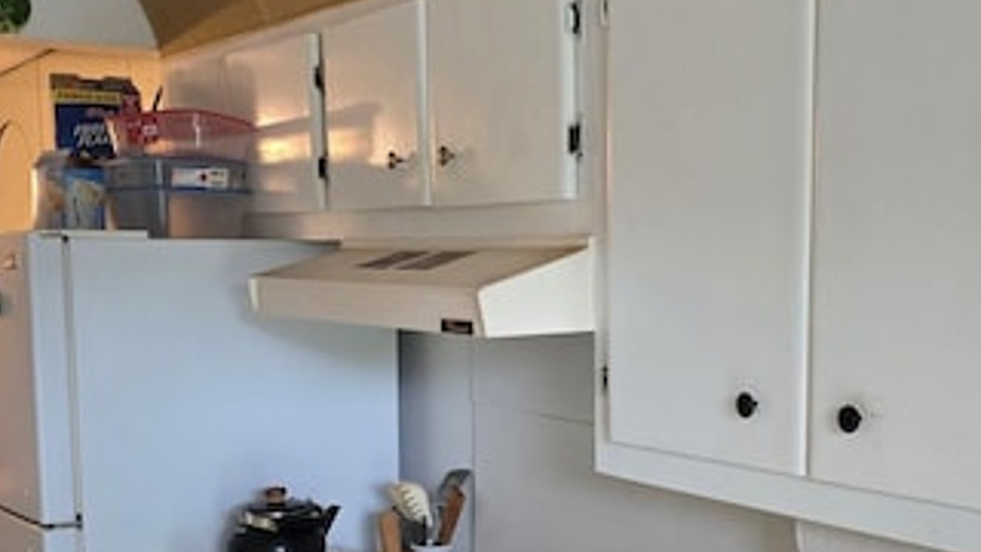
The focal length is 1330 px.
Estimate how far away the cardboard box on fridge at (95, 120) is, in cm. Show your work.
Edges: (51, 108), (143, 108)
True size ≈ 20.4 cm
Size in pixels = 143 - 51 = 92 px
Depth = focal length × true size / size in pixels = 1330 × 20.4 / 92 = 294.9 cm
